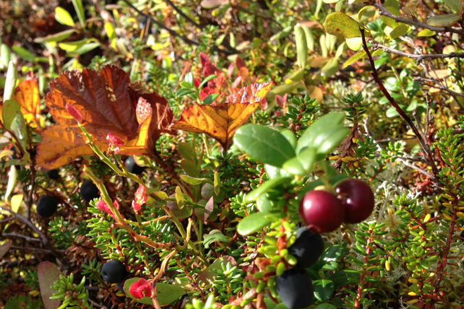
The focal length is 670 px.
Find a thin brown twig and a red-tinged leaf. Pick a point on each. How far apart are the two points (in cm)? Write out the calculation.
Thin brown twig: pixel (399, 109), depth: about 17.4 cm
Red-tinged leaf: pixel (224, 114), depth: about 17.0 cm
Offset across the image: about 4.6 cm
Depth offset = 17.4 - 17.0 = 0.4 cm
Straight-line distance = sqrt(offset across the image^2 + depth offset^2) = sqrt(4.6^2 + 0.4^2) = 4.6 cm
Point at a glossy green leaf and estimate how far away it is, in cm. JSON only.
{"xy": [263, 145], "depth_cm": 12.2}
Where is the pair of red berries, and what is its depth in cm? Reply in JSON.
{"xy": [337, 206], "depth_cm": 11.5}
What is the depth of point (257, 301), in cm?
13.0
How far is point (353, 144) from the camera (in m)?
0.165
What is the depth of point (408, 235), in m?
0.159
